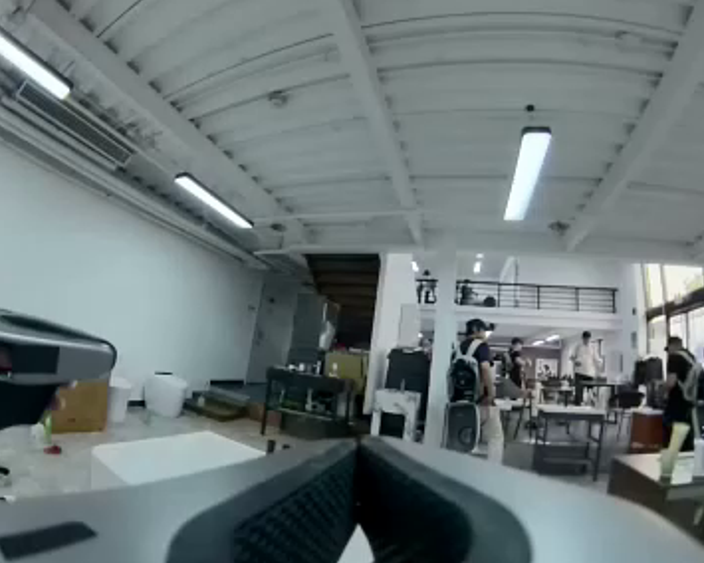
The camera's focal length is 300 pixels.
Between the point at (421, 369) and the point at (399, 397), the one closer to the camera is the point at (399, 397).
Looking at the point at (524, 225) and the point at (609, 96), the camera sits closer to the point at (609, 96).
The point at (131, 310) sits 3.35 m from the camera.
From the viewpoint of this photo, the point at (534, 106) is 1.67 m away.
